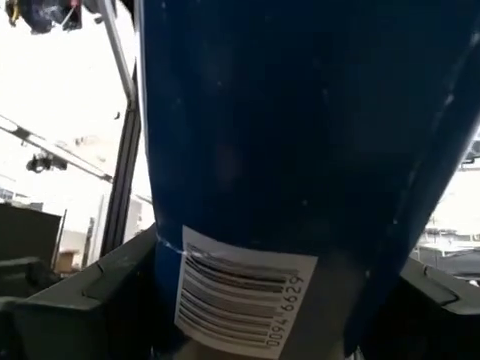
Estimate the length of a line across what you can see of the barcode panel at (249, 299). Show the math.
Physical size ≈ 2.6 cm
Opposite edges: (178, 283), (298, 310)
Size in pixels = √((298 - 178)² + (310 - 283)²) = 123 px
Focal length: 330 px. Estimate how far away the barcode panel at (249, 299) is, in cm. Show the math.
Depth = focal length · physical size / size in pixels = 330 · 2.6 / 123 = 7.0 cm
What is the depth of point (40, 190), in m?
3.27
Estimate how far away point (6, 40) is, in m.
2.31
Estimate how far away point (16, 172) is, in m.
3.15
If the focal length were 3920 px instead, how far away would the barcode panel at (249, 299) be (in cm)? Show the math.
Depth = focal length · physical size / size in pixels = 3920 · 2.6 / 123 = 82.9 cm
